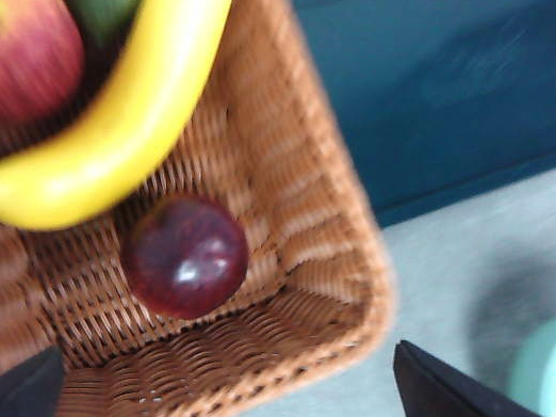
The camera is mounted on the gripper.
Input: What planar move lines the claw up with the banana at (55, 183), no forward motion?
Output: 7.8 cm left / 1.9 cm up
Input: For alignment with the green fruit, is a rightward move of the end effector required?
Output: no
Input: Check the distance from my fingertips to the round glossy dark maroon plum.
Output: 9.0 cm
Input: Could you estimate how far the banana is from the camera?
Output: 21.5 cm
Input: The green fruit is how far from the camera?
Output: 23.2 cm
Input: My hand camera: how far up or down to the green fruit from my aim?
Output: 9.4 cm up
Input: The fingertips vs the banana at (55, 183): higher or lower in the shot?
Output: lower
